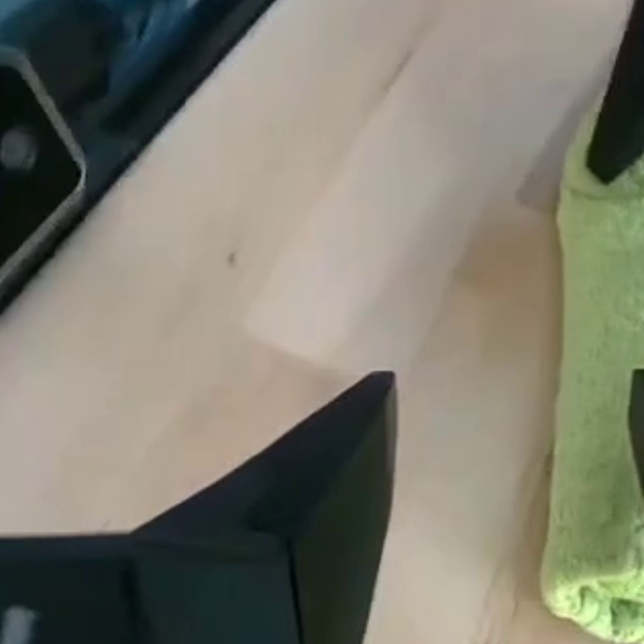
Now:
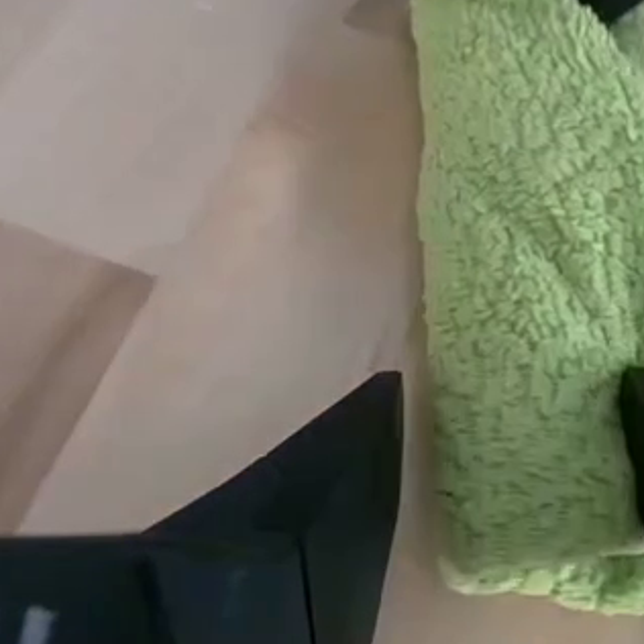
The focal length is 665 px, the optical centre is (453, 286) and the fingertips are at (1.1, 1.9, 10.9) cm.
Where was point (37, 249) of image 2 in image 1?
[310, 371]
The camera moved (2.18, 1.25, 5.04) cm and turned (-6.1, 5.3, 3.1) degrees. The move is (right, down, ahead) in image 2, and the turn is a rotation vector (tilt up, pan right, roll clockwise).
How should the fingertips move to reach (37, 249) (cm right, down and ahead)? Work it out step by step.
Same point in image 1: (310, 371)
Lens distortion: small
With the camera's turn undone = (310, 371) rotated by (6.1, -5.3, -3.1) degrees = (249, 310)
Disparity in x = 249 - 37 = 212 px
Pixels from centre = 249 - 453 = -204 px
Depth = (focal length * move right - pixels from centre * move ahead) / disparity = (665 * 2.18 - (-204) * 5.04) / 212 = (1449.7 - (-1028.16)) / 212 = 2477.86 / 212 = 11.7 cm
Right of the camera = (x - centre x) * depth / focal length = (37 - 453) * 11.7 / 665 = -7.3 cm
Down from the camera = (y - centre y) * depth / focal length = (249 - 286) * 11.7 / 665 = -0.7 cm
Offset = (right, down, depth) - fingertips = (-7.3, -0.7, 11.7) - (1.1, 1.9, 10.9) = (-8.4, -2.6, 0.8) cm
Between the fingers? no
